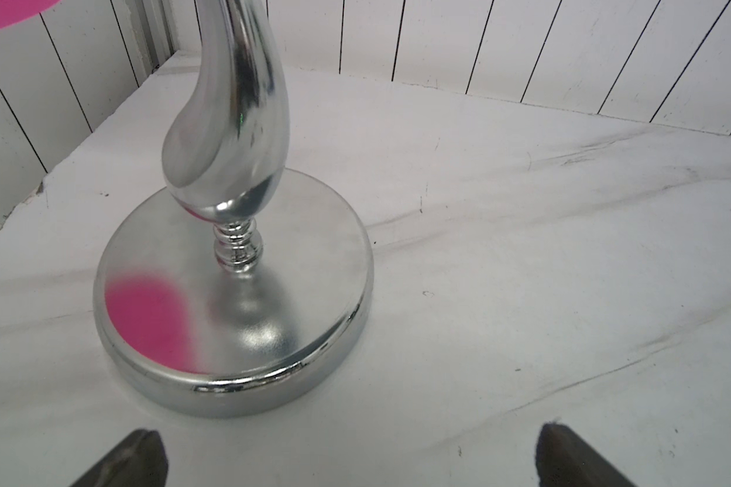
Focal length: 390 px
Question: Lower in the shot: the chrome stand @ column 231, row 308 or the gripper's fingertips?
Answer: the gripper's fingertips

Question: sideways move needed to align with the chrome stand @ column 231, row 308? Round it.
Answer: 5 cm to the left

